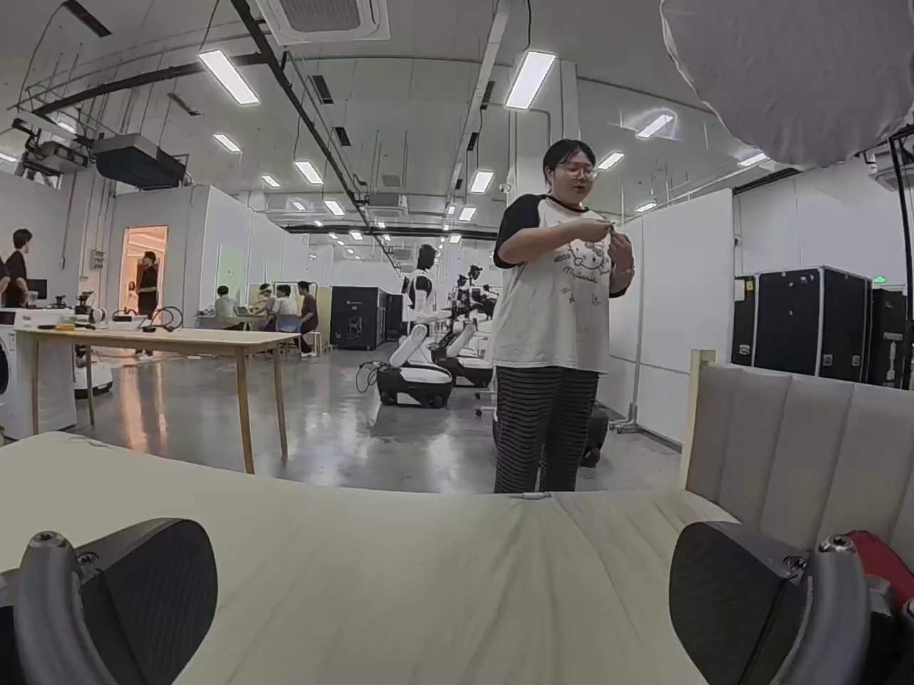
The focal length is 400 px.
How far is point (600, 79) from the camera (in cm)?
571.3
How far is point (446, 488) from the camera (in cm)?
202.1
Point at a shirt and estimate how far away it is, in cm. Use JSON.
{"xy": [552, 311], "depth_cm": 130.5}
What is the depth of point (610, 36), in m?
4.483
